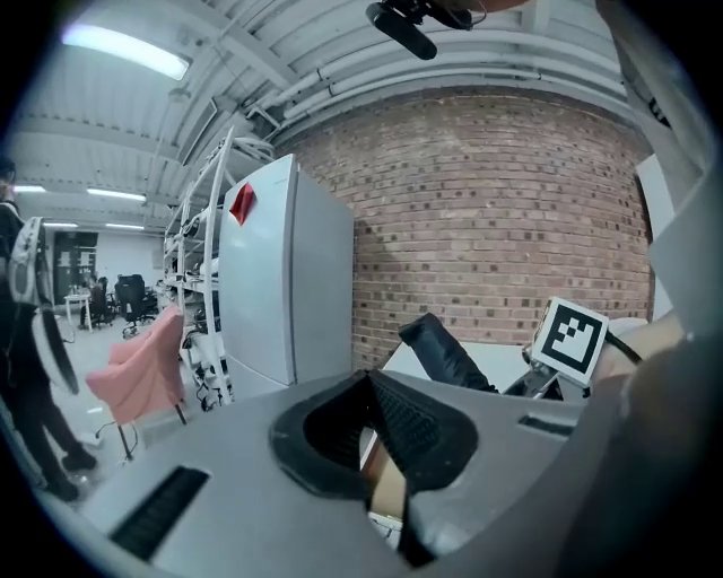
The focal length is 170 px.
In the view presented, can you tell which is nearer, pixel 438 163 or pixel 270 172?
pixel 270 172

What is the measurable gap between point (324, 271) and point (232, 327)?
51.2cm

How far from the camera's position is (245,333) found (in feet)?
2.04

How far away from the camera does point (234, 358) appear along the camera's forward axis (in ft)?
2.24

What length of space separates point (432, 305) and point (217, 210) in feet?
4.29

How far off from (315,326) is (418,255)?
2.146 ft

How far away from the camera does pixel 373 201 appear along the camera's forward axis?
1010mm

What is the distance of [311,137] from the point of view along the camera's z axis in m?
1.22

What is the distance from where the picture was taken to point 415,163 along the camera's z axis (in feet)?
2.90

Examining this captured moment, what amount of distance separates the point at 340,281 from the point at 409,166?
82.2 centimetres

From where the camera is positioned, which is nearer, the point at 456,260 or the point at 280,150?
the point at 456,260

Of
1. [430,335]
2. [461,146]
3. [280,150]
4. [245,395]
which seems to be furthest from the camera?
[280,150]

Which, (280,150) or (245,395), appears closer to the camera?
(245,395)

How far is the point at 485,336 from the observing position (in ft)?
2.56

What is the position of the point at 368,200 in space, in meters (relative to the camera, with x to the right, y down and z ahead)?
(0.045, -0.565, 1.023)

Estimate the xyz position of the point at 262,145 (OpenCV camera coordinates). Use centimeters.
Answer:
(-69.6, -101.0, 88.9)

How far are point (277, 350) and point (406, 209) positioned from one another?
961 millimetres

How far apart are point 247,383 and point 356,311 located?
728mm

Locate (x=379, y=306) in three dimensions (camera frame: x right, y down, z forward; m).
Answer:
(0.105, 0.111, 1.028)

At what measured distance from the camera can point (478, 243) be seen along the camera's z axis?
2.558ft

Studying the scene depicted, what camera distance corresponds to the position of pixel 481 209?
757 millimetres

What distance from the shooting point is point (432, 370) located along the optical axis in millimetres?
218

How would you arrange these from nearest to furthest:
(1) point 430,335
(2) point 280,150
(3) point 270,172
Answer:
(1) point 430,335
(3) point 270,172
(2) point 280,150
